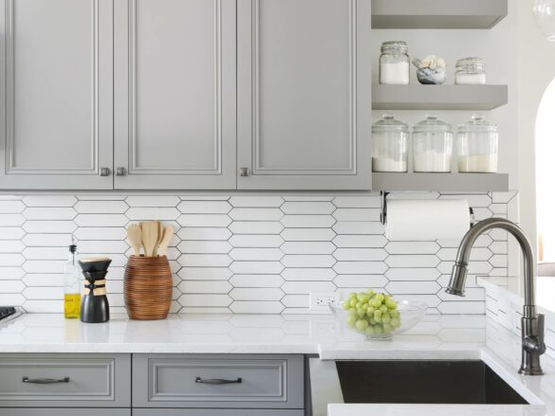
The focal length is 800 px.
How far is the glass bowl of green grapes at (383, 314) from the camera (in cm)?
248.0
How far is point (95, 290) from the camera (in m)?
2.816
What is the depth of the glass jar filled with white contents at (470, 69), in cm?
285.0
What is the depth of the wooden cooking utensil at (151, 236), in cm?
295.7
